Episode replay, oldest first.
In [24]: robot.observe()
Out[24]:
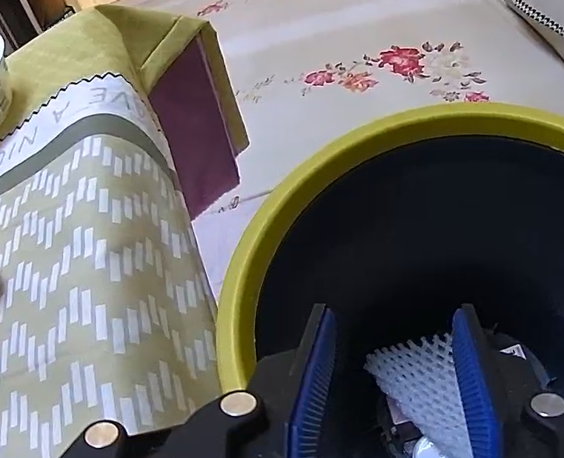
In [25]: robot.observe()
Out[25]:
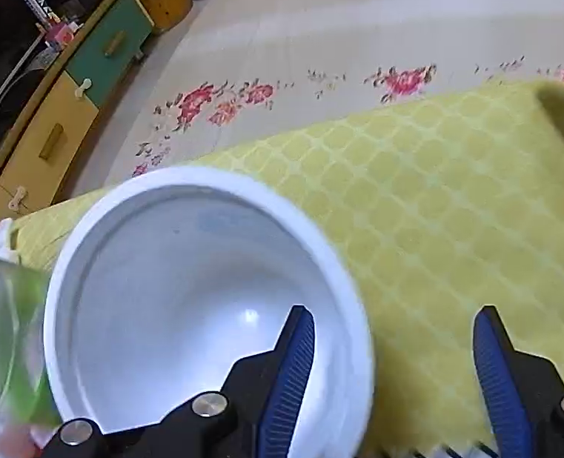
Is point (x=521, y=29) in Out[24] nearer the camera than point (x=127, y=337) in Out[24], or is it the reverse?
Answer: Point (x=127, y=337) in Out[24]
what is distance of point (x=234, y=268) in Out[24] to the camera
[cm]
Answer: Approximately 22.1 cm
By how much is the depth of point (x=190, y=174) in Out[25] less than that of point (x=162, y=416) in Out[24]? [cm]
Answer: 4.0 cm
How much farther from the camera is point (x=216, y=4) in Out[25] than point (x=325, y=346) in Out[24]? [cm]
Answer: 144.8 cm
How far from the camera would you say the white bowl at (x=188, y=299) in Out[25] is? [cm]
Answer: Approximately 15.0 cm
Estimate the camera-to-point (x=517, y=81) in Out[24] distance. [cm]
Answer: Approximately 89.5 cm
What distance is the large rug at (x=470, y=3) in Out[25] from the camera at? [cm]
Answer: Approximately 98.5 cm
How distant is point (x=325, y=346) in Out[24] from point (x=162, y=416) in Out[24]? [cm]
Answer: Approximately 8.9 cm
